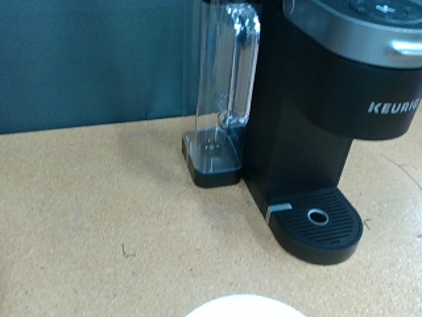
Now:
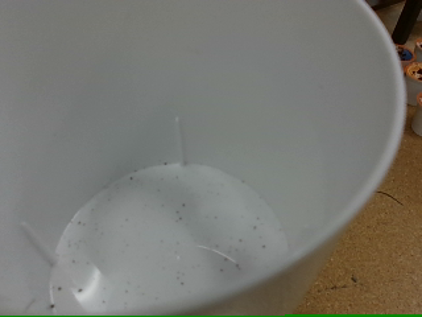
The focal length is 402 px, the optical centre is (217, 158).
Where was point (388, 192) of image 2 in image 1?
out of view
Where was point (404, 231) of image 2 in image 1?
out of view
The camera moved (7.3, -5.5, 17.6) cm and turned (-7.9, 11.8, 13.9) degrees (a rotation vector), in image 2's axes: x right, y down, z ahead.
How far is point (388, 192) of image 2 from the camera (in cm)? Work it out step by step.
Match in image 1: out of view, so can't triangulate
Depth ≈ 42.0 cm
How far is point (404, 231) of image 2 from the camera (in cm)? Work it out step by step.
Match in image 1: out of view, so can't triangulate
Depth ≈ 38.6 cm
